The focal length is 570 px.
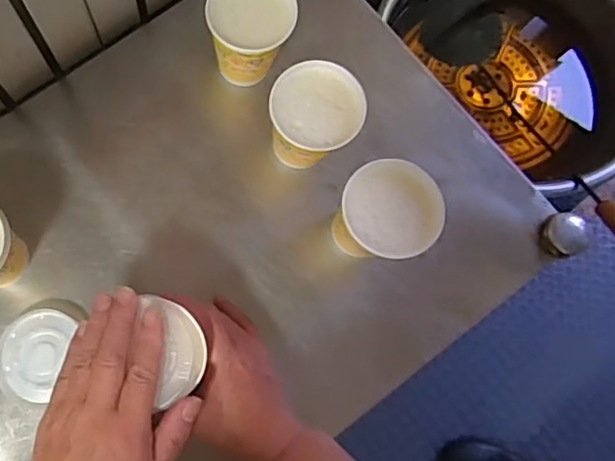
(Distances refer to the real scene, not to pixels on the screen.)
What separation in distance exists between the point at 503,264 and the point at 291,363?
221 millimetres

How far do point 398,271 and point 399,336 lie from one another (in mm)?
58

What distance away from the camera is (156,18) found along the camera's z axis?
58.4 centimetres

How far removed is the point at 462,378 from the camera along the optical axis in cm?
130.1

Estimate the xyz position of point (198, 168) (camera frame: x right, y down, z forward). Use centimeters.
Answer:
(-11.0, -6.2, 55.6)

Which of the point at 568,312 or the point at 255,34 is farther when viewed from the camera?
the point at 568,312

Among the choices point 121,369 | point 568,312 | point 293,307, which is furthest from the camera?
point 568,312

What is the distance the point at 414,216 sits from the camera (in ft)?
1.54

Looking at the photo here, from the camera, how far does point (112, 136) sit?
1.807 feet

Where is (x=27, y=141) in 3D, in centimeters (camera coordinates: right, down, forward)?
(-28.1, -8.9, 52.9)

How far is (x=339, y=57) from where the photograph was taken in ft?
1.95

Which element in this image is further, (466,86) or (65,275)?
(466,86)

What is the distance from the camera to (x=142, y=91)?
566 millimetres

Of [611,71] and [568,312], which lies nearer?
[611,71]

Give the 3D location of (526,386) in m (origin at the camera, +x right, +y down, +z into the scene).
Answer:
(0.435, 0.315, 1.322)

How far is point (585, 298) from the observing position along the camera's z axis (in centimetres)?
138.6

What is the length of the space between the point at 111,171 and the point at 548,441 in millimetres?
1124

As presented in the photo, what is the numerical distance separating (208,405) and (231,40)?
0.970ft

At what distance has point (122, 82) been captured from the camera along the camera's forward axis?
56.6cm

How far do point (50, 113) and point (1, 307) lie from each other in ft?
0.66

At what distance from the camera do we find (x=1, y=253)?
40.7 cm

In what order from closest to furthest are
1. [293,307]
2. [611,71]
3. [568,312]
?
[293,307] < [611,71] < [568,312]

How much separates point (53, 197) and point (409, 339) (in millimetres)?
358
